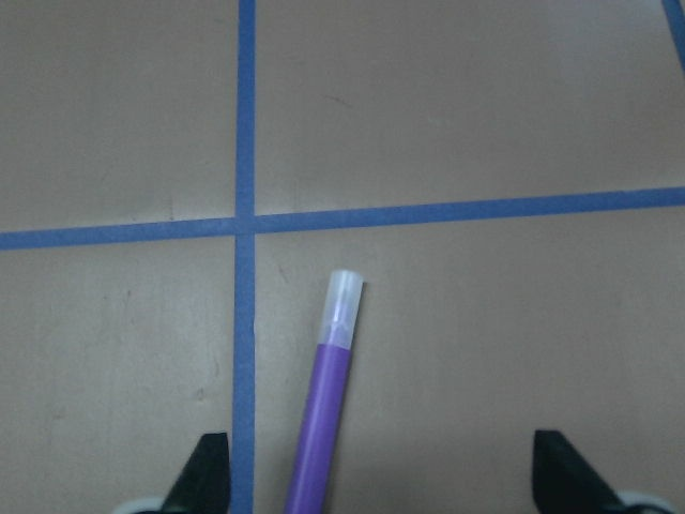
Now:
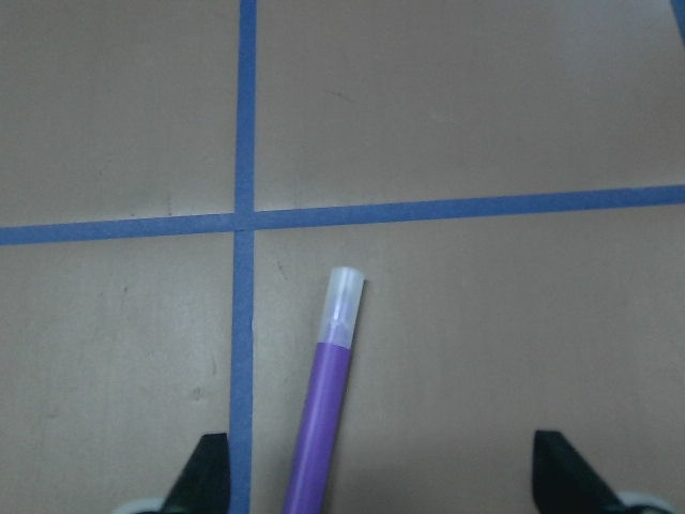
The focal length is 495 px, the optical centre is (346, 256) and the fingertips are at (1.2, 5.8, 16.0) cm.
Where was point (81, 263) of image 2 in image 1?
[85, 268]
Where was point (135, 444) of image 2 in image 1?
[140, 444]
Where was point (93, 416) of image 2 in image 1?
[99, 416]
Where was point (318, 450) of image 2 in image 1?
[319, 449]
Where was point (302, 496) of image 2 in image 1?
[304, 494]
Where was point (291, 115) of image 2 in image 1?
[289, 122]
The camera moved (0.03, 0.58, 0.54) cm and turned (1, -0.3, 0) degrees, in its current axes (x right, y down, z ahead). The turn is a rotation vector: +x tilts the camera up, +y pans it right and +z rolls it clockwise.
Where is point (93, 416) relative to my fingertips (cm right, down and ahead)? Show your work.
In image 1: (99, 416)
Lens distortion: small
Without the rotation = (99, 416) rotated by (-1, 0.3, 0) degrees = (101, 425)
Parallax in y = 425 − 416 = 9 px, too small to triangulate
Depth ≈ 19.5 cm
Right of the camera = (x − centre x) × depth / focal length = (93 − 346) × 19.5 / 495 = -10.0 cm
Down from the camera = (y − centre y) × depth / focal length = (416 − 256) × 19.5 / 495 = 6.3 cm
Offset = (right, down, depth) − fingertips = (-10.0, 6.3, 19.5) − (1.2, 5.8, 16.0) = (-11.2, 0.5, 3.5) cm
Between the fingers? no
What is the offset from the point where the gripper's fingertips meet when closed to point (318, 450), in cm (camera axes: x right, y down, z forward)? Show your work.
In image 1: (319, 449)
Lens distortion: small
Without the rotation = (319, 449) rotated by (-1, 0.3, 0) degrees = (321, 459)
Parallax in y = 459 − 450 = 9 px, too small to triangulate
Depth ≈ 18.1 cm
Right of the camera = (x − centre x) × depth / focal length = (318 − 346) × 18.1 / 495 = -1.0 cm
Down from the camera = (y − centre y) × depth / focal length = (450 − 256) × 18.1 / 495 = 7.1 cm
Offset = (right, down, depth) − fingertips = (-1.0, 7.1, 18.1) − (1.2, 5.8, 16.0) = (-2.2, 1.3, 2.1) cm
Between the fingers? no
